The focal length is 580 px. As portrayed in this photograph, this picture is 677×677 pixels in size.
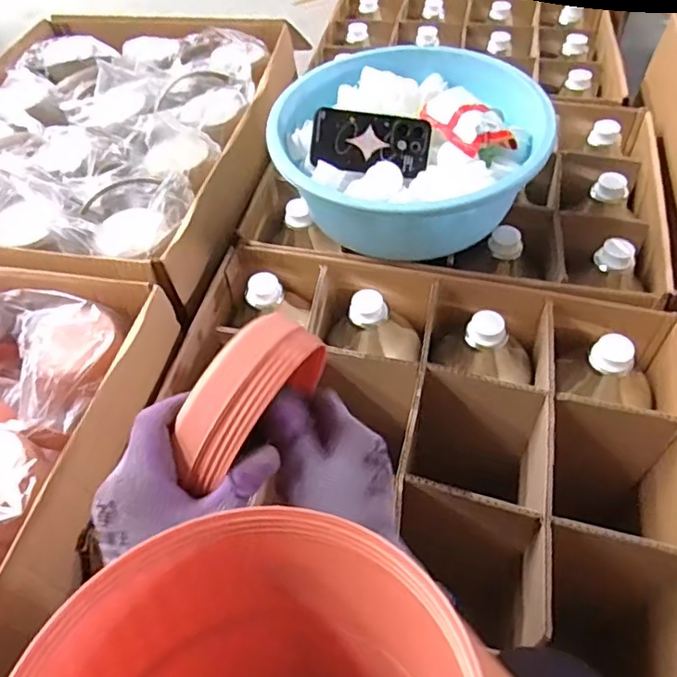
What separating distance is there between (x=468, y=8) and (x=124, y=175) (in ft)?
2.81

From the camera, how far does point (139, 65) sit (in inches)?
40.99

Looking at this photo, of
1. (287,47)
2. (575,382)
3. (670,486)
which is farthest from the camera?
(287,47)

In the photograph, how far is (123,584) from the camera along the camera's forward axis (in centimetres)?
23.5

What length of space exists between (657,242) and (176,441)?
28.96 inches

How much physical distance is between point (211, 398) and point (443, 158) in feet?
1.66

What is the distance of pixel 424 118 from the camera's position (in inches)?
29.54

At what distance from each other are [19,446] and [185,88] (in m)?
0.68

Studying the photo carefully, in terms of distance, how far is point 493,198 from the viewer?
26.89 inches

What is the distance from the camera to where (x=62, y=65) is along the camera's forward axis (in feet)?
3.68

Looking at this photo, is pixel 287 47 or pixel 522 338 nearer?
pixel 522 338

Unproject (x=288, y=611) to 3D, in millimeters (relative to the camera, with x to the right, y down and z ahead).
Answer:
(-25, 137, 294)

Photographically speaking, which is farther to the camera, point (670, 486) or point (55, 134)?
point (55, 134)

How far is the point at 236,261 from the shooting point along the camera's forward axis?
32.06 inches

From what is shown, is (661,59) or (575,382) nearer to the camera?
(575,382)

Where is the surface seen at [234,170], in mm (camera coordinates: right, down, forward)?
(-153, -247, 856)

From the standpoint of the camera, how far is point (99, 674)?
240 mm

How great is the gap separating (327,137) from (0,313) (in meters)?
0.46

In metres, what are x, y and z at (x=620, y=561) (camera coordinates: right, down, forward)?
(0.285, 0.225, 0.590)

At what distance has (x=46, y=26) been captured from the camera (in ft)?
3.87

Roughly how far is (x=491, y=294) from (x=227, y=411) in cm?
49.9

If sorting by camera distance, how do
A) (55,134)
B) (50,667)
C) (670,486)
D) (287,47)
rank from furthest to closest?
1. (287,47)
2. (55,134)
3. (670,486)
4. (50,667)

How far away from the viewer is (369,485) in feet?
1.23
